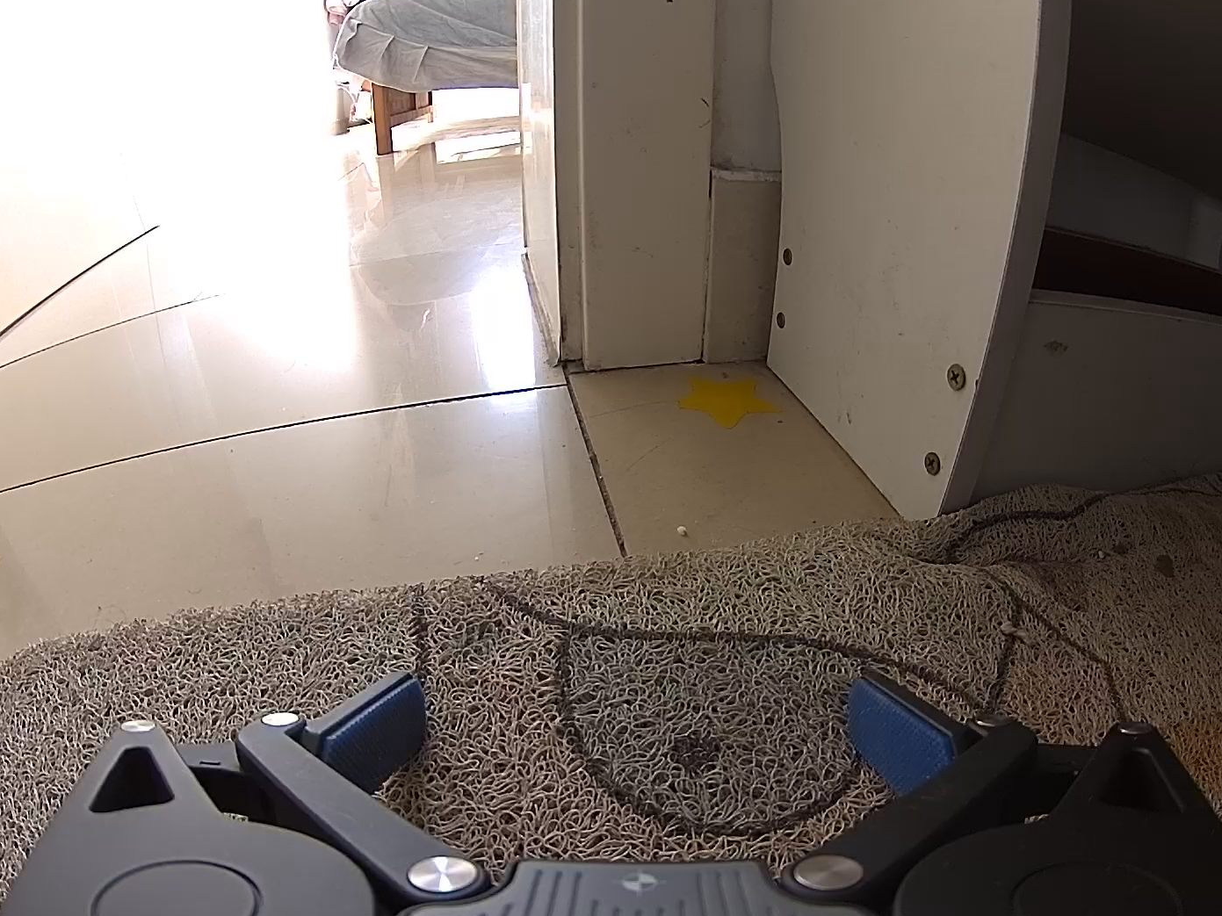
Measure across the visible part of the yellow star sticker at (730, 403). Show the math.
Actual size ≈ 4.2 cm
Endpoints: (679, 402), (773, 405)
Apparent size = √((773 − 679)² + (405 − 402)²) = 94 px
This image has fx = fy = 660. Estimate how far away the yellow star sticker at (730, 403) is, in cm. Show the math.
Distance = focal length × actual size / apparent size = 660 × 4.2 / 94 = 29.5 cm
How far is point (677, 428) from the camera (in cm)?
27.0
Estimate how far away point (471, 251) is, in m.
0.502
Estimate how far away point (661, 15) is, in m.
0.213
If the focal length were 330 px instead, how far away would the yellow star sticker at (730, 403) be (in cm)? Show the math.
Distance = focal length × actual size / apparent size = 330 × 4.2 / 94 = 14.7 cm
